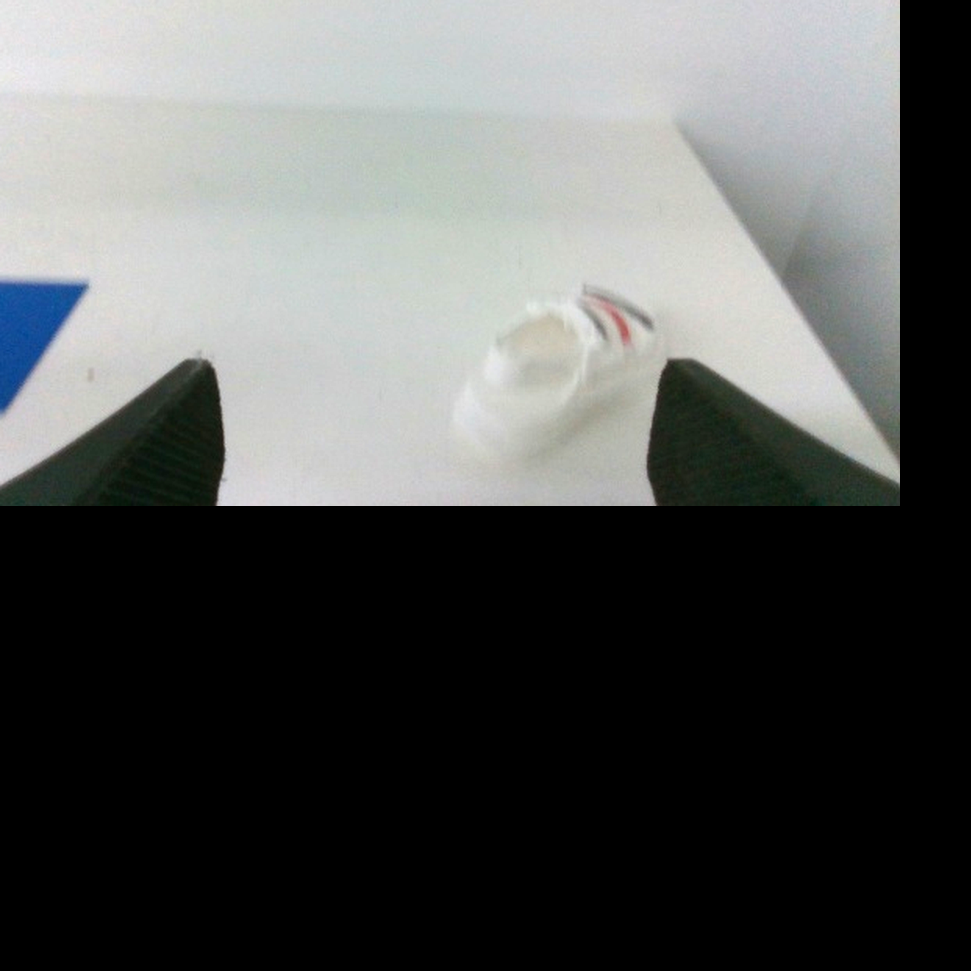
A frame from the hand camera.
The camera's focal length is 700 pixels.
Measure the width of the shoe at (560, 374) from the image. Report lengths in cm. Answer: 5.3 centimetres
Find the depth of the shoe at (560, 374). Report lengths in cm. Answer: 29.9 centimetres
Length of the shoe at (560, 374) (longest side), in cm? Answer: 10.7 centimetres
